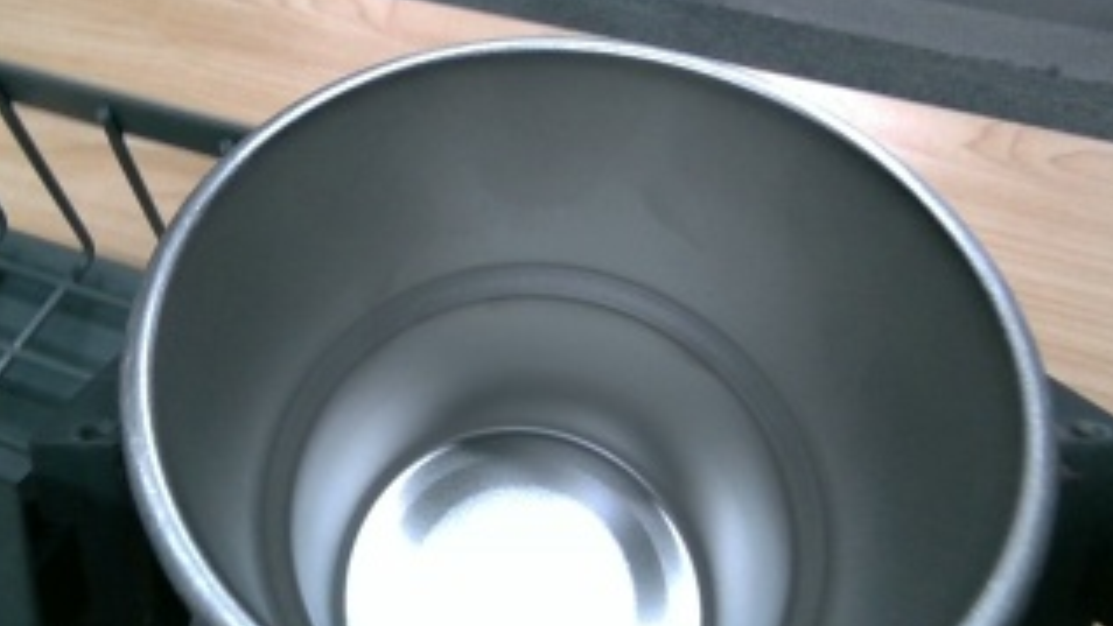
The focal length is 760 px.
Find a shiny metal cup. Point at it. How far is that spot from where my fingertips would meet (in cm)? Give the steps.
Where the fingertips would meet: pixel (538, 330), depth ≈ 11.2 cm
Shiny metal cup: pixel (589, 442), depth ≈ 11.2 cm
Forward = object depth - fingertip depth = 11.2 - 11.2 = 0.0 cm
Right of the fingertips ≈ 0.8 cm
Down from the fingertips ≈ 1.6 cm
Straight-line distance = √(forward² + right² + down²) = √(0.0² + 0.8² + 1.6²) = 1.8 cm
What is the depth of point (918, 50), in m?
1.441
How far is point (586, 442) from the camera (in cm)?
11.2
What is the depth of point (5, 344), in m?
0.177
